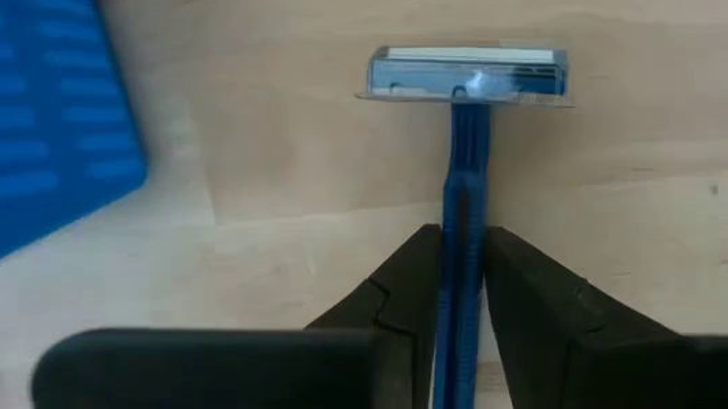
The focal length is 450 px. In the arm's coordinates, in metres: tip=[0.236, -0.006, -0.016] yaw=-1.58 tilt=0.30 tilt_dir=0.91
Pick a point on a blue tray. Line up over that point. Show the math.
Blue tray: at (70, 157)
Spot straight below the gripper: (472, 240)
Gap right in the picture ≈ -0.093 m
Gap up in the picture ≈ 0.020 m
Picture right, in the arm's axes = (cos(yaw), sin(yaw)) = (cos(-1.58), sin(-1.58)) = (-0.009, -1.000)
Picture up, in the arm's axes = (-sin(yaw), cos(yaw)) = (1.000, -0.009)
Move = gap right × picture right + gap up × picture up = -0.093 × (-0.009, -1.000) + 0.020 × (1.000, -0.009) = (0.021, 0.093) m
New position = tip + move = (0.236, -0.006) + (0.021, 0.093) = (0.257, 0.087) m
Length of the move = √(0.021² + 0.093²) = 0.095 m
Lined up to begin with (within 0.02 m)? 0.095 ≥ 0.02, so no
